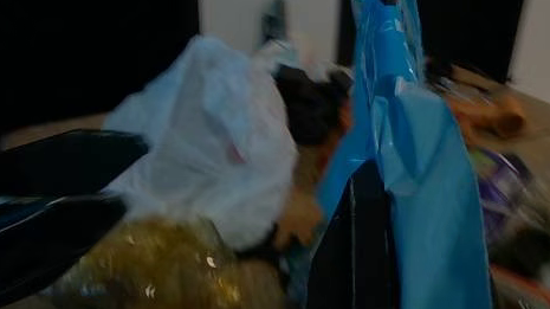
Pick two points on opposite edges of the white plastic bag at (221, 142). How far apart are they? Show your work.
True span ~ 15.7 cm
Opposite edges: (116, 110), (292, 164)
Apparent span = sqrt((292 - 116)**2 + (164 - 110)**2) = 184 px
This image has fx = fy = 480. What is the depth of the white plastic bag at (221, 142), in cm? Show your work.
Depth = focal length * true span / apparent span = 480 * 15.7 / 184 = 41.0 cm
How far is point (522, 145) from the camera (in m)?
0.610
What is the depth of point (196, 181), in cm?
38.0
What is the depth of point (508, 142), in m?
0.618
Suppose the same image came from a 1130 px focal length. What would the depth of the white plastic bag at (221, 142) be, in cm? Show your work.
Depth = focal length * true span / apparent span = 1130 * 15.7 / 184 = 96.4 cm
